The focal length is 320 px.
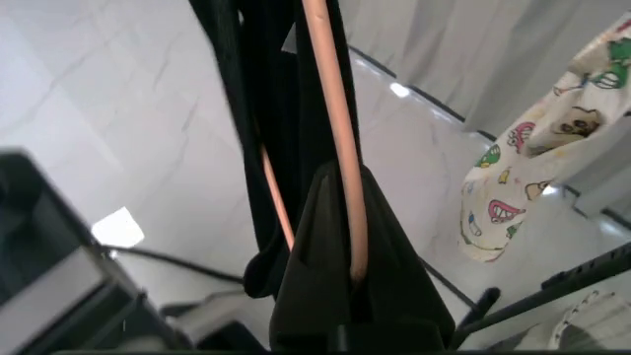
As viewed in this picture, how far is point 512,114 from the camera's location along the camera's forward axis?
1.345 m

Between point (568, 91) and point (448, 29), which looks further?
point (448, 29)

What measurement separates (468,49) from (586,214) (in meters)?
0.812

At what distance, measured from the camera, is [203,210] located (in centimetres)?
121.7

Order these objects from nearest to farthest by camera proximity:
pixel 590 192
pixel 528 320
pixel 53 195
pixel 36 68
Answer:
1. pixel 53 195
2. pixel 528 320
3. pixel 590 192
4. pixel 36 68

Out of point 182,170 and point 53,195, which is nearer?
point 53,195

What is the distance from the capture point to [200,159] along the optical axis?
1340mm

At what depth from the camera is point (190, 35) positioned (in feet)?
5.891

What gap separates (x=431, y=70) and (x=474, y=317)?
108.6 centimetres

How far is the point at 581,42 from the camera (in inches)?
41.34

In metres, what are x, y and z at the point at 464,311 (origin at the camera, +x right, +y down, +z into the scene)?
(0.498, 0.442, 1.045)

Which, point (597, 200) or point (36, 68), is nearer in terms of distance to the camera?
point (597, 200)

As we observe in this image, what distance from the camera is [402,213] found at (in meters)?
1.248

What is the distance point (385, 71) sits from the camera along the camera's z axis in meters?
1.674

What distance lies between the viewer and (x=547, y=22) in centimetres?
107.8

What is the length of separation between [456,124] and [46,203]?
1.533 meters

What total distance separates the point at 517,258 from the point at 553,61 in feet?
2.390

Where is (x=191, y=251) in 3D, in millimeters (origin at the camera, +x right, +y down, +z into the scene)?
(-434, 265, 1127)

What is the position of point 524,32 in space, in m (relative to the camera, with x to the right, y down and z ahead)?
(0.751, -0.520, 1.127)

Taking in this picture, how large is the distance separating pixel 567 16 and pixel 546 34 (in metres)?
0.073

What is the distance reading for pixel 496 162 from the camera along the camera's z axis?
54.9 centimetres

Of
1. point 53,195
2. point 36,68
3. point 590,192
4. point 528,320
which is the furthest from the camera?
point 36,68

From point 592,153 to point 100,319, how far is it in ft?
4.941
